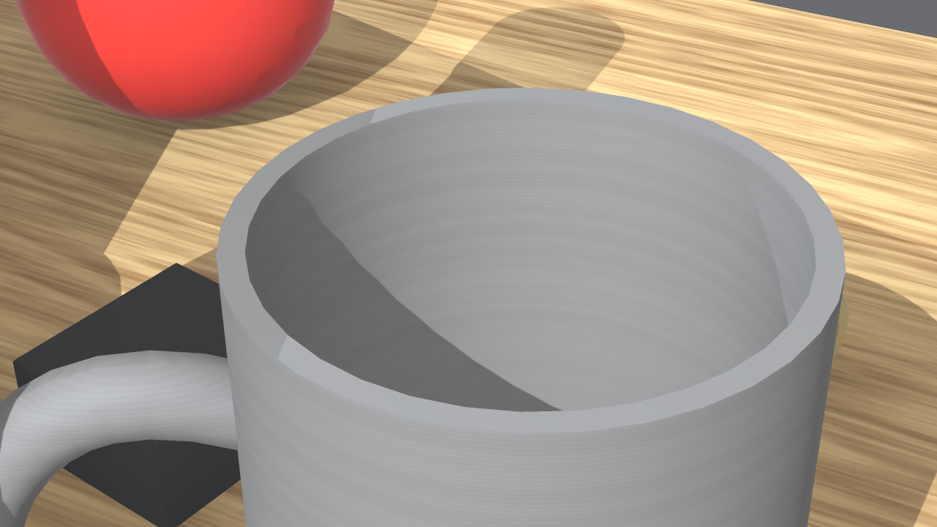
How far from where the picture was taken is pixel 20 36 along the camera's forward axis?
1.457 ft

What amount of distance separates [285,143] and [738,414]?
258 millimetres

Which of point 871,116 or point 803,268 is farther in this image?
point 871,116

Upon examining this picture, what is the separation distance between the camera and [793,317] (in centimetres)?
18.0

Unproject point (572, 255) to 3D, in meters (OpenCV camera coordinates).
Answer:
(0.013, -0.001, 0.208)

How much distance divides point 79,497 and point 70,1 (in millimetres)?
126

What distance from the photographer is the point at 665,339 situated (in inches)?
8.18

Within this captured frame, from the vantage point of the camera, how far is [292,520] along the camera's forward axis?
6.47 inches

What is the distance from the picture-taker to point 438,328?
21.2cm

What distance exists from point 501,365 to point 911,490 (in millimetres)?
106

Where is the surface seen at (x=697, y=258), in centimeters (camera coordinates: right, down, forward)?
(2.8, -0.1, 19.8)

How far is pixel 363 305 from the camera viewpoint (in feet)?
0.668

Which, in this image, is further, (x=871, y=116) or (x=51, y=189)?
(x=871, y=116)

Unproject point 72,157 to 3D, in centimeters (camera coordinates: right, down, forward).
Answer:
(-9.5, -2.5, 38.9)

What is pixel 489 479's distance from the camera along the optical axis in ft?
0.483

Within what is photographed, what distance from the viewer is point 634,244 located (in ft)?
0.666

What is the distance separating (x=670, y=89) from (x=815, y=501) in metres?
0.157

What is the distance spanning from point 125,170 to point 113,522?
0.402 ft

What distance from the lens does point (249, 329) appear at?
0.157 m

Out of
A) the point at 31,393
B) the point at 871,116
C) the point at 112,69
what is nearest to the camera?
the point at 31,393

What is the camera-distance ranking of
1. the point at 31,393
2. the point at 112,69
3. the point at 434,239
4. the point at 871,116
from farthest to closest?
the point at 871,116, the point at 112,69, the point at 434,239, the point at 31,393

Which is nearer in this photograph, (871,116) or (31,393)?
(31,393)

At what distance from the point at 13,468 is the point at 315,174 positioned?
47 mm
